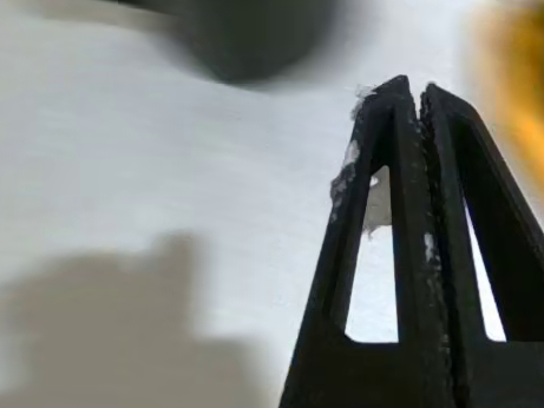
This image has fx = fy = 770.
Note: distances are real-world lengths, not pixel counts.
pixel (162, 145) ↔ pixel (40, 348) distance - 14.5 cm
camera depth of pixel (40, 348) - 48.5 cm
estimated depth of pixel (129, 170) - 50.7 cm
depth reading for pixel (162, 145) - 50.9 cm
